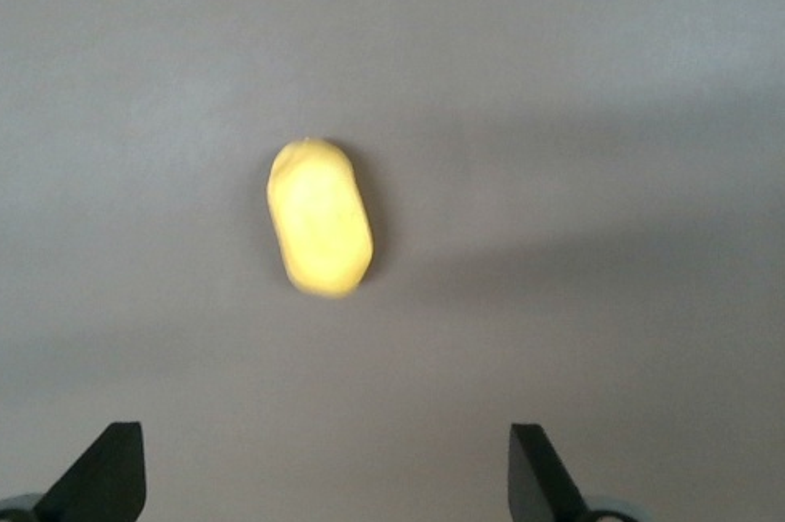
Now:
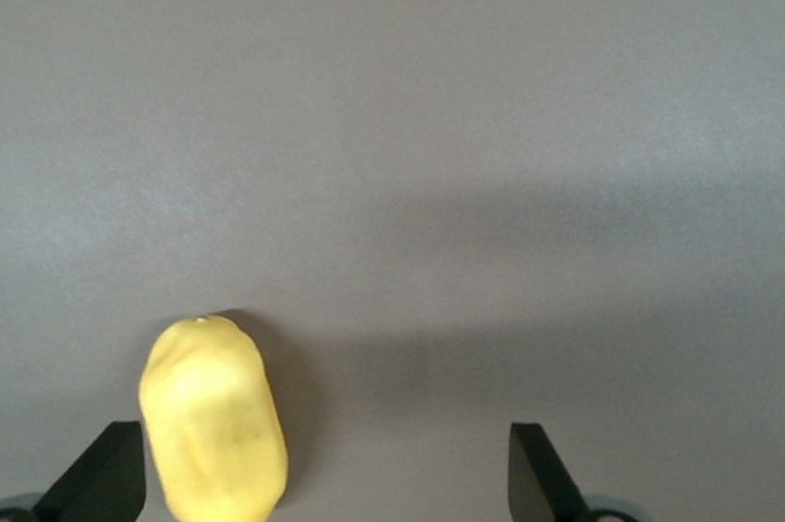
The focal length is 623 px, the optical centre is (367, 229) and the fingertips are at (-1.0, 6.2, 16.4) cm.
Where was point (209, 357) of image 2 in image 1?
[316, 161]
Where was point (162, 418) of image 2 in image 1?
[285, 204]
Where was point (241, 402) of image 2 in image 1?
[339, 192]
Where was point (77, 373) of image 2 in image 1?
[215, 191]
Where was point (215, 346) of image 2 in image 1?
[320, 154]
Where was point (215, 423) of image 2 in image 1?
[324, 207]
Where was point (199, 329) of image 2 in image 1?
[307, 144]
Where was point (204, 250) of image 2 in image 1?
[302, 95]
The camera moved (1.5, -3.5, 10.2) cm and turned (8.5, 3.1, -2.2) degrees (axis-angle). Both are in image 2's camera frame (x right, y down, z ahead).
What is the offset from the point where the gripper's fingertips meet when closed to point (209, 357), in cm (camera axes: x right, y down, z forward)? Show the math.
In image 1: (316, 161)
Lens distortion: small
With the camera's turn undone = (316, 161) rotated by (-8.5, -3.1, 2.2) degrees = (283, 251)
Parallax in y = 251 - 357 = -106 px
Pixels from centre = 251 - 229 = 22 px
Depth = (focal length · move down - pixels from centre · move ahead) / parallax = (623 · (-3.5) - 22 · 10.2) / (-106) = (-2180.5 - 224.4) / (-106) = -2404.9 / (-106) = 22.7 cm
Right of the camera = (x - centre x) · depth / focal length = (209 - 367) · 22.7 / 623 = -5.8 cm
Down from the camera = (y - centre y) · depth / focal length = (357 - 229) · 22.7 / 623 = 4.7 cm
From the fingertips = (right, down, depth) - fingertips = (-5.8, 4.7, 22.7) - (-1.0, 6.2, 16.4) = (-4.8, -1.5, 6.3) cm
Between the fingers? no
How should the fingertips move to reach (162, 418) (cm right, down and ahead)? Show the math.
In image 1: (285, 204)
Lens distortion: small
With the camera's turn undone = (285, 204) rotated by (-8.5, -3.1, 2.2) degrees = (249, 293)
Parallax in y = 293 - 418 = -125 px
Pixels from centre = 293 - 229 = 64 px
Depth = (focal length · move down - pixels from centre · move ahead) / parallax = (623 · (-3.5) - 64 · 10.2) / (-125) = (-2180.5 - 652.8) / (-125) = -2833.3 / (-125) = 22.7 cm
Right of the camera = (x - centre x) · depth / focal length = (162 - 367) · 22.7 / 623 = -7.5 cm
Down from the camera = (y - centre y) · depth / focal length = (418 - 229) · 22.7 / 623 = 6.9 cm
From the fingertips = (right, down, depth) - fingertips = (-7.5, 6.9, 22.7) - (-1.0, 6.2, 16.4) = (-6.5, 0.7, 6.3) cm
Between the fingers? no
